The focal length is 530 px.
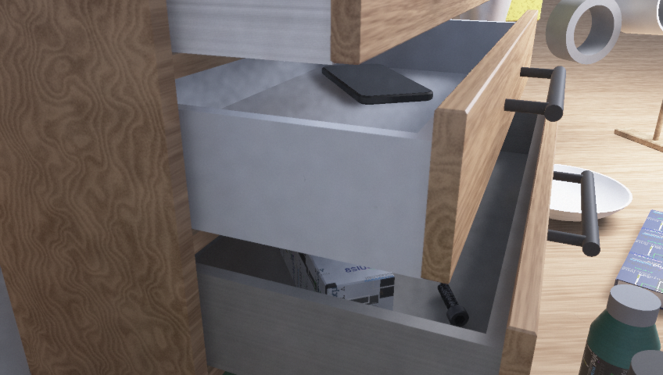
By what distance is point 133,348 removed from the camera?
297 mm

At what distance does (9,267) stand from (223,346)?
138mm

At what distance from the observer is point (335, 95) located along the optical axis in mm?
519

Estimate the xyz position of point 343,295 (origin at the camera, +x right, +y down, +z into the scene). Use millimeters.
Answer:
(7, 60, 296)

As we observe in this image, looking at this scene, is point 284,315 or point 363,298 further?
point 363,298

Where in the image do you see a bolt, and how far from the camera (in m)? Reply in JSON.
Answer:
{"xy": [453, 308], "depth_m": 0.331}

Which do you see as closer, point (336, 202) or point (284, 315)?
point (336, 202)

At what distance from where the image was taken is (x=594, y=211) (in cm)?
39.3

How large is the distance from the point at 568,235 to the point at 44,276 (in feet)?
1.078

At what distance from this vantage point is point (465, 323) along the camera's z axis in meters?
0.330

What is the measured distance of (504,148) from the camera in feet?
2.078

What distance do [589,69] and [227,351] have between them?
165.7 centimetres

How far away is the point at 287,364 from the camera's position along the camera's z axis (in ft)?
0.917

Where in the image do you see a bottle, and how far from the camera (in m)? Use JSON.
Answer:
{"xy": [621, 331], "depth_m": 0.352}

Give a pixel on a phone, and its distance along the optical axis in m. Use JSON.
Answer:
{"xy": [376, 84], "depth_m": 0.526}

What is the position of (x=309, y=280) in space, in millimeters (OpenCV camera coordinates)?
(-13, 57, 328)

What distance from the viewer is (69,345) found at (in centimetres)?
32.1

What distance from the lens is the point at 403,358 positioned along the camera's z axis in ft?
0.814

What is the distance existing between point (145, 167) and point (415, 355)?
150mm

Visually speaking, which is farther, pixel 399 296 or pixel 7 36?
pixel 399 296
